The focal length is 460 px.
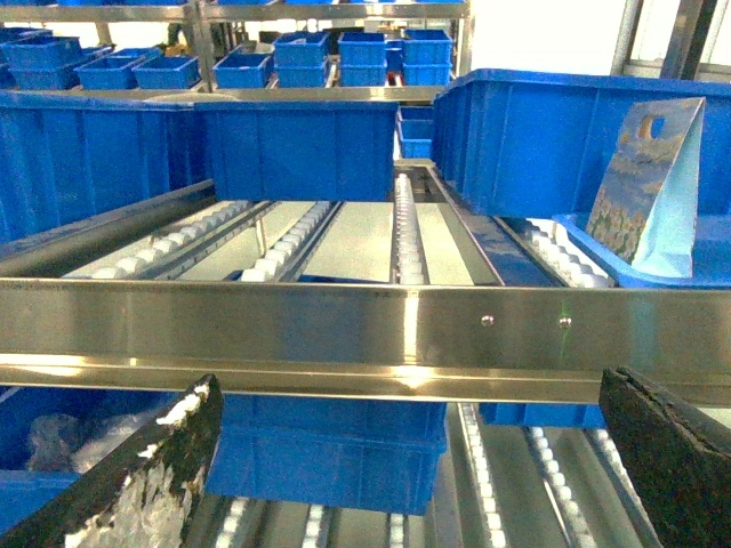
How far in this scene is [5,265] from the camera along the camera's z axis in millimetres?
427

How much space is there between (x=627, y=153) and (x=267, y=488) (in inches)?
29.68

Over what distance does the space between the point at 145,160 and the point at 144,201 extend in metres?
0.062

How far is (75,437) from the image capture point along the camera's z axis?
89.0 cm

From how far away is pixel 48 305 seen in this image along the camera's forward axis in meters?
0.372

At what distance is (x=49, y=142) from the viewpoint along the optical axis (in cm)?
51.7

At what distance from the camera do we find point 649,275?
0.386m

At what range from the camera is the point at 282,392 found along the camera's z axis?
0.372 metres

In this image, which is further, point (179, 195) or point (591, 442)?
point (591, 442)

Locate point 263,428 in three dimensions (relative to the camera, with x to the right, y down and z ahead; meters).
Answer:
(-0.188, 0.237, 0.757)

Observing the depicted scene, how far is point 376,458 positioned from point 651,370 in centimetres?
51.5

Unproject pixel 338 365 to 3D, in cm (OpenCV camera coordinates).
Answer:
(-3.2, 6.7, 37.7)

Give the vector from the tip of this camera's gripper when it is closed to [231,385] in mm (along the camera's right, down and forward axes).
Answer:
(-129, 60, 278)

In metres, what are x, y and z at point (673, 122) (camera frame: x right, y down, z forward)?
(0.247, -0.136, 0.388)

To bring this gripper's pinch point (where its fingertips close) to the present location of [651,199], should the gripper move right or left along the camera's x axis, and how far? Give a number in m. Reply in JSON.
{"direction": "right", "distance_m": 0.223}

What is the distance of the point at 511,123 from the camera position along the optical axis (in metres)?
0.549

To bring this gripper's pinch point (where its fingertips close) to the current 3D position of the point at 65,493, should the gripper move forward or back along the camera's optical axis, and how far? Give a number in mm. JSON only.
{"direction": "back", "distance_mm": 34}

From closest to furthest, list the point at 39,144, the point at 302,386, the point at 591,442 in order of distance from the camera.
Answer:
the point at 302,386
the point at 39,144
the point at 591,442

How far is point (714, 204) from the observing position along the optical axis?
0.574 meters

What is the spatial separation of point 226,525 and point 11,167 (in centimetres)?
64.5

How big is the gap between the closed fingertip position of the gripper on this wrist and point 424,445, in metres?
0.698

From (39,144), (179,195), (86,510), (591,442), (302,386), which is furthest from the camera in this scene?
(591,442)

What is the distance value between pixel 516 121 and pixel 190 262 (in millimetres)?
443

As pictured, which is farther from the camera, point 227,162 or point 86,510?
point 227,162

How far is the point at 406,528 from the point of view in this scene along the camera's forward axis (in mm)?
812

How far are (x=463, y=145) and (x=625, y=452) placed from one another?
58.0 centimetres

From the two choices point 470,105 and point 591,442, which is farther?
point 591,442
